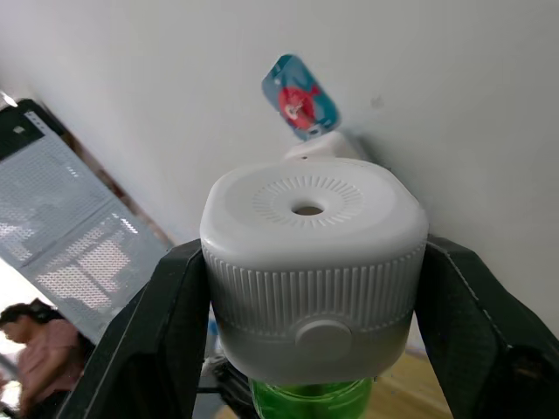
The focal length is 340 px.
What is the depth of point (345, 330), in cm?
7.5
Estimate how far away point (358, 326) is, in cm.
7.7
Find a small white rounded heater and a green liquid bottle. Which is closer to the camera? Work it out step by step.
Small white rounded heater: at (313, 243), depth ≈ 7.1 cm
Green liquid bottle: at (338, 401), depth ≈ 9.2 cm
Compare the depths: 7.1 < 9.2
Closer to the camera: small white rounded heater
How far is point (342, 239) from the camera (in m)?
0.071
